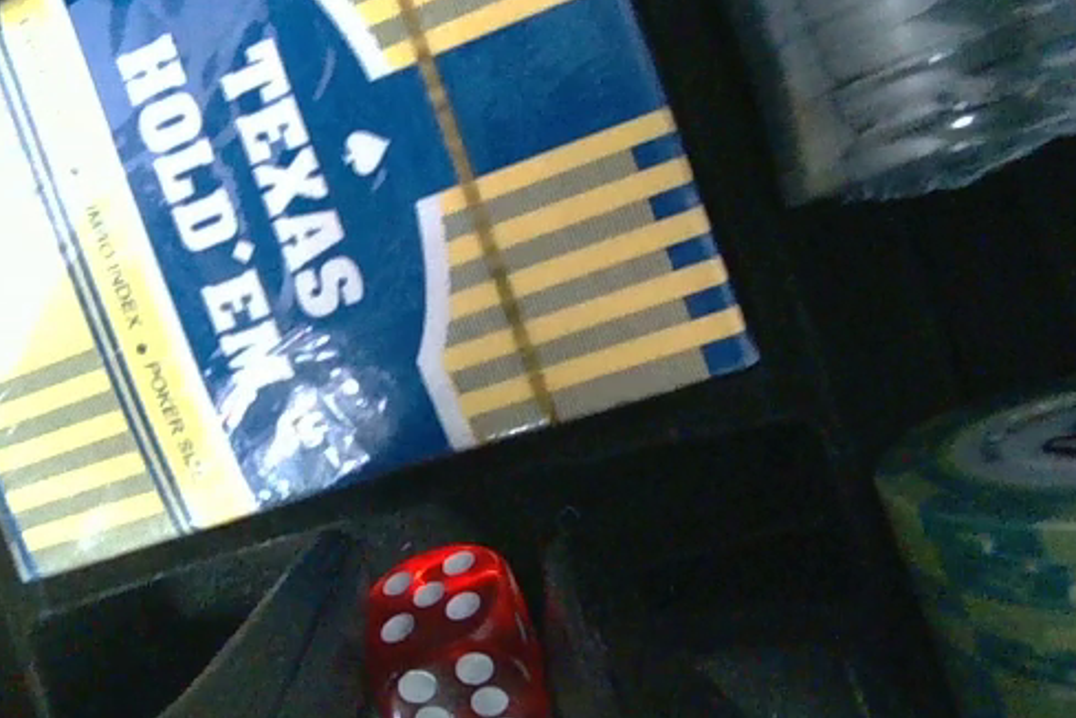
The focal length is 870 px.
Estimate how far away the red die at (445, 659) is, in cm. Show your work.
Actual span ~ 1.6 cm
Endpoints: (370, 686), (530, 630)
Span in pixels = sqrt((530 - 370)**2 + (686 - 630)**2) = 170 px
Depth = focal length * actual span / span in pixels = 870 * 1.6 / 170 = 8.2 cm
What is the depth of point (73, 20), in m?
0.094
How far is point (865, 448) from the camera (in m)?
0.083
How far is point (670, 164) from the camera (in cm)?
8.3
